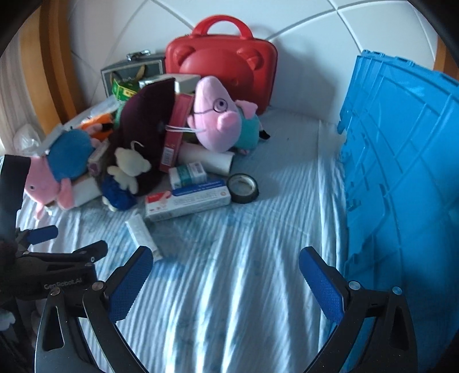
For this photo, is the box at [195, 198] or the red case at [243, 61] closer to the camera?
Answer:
The box.
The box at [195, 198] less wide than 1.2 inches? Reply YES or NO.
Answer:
NO.
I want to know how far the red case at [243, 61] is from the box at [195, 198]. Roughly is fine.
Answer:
13 inches.
